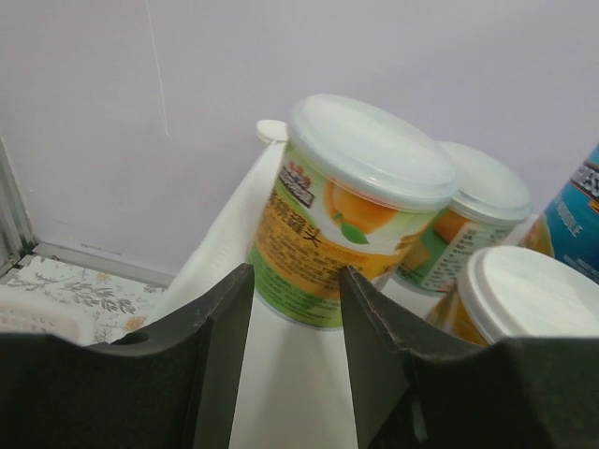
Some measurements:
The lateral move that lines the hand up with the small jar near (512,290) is 7 centimeters right.
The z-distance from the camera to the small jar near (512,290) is 11 centimeters.
